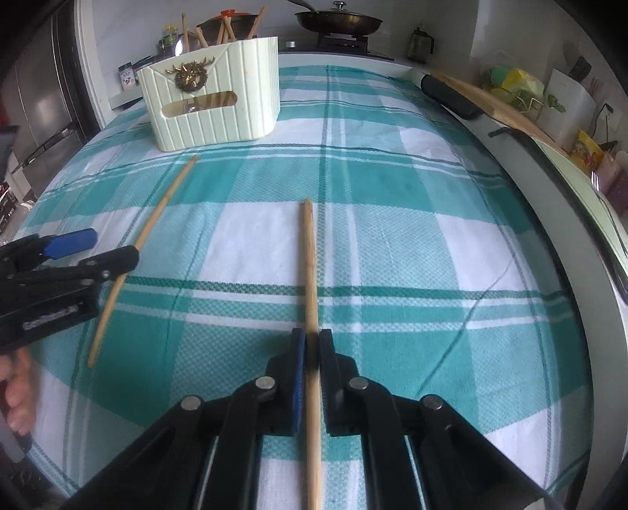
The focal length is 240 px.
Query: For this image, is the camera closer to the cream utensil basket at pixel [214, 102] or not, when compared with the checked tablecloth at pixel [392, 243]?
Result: No.
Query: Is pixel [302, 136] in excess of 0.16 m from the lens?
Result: Yes.
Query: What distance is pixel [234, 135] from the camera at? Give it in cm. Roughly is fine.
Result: 24 cm from the camera.
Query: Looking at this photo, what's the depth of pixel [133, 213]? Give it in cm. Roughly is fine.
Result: 18 cm, roughly.
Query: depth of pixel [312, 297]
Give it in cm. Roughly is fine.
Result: Somewhere near 14 cm.
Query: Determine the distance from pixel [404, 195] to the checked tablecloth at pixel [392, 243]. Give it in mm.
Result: Somewhere around 62 mm.
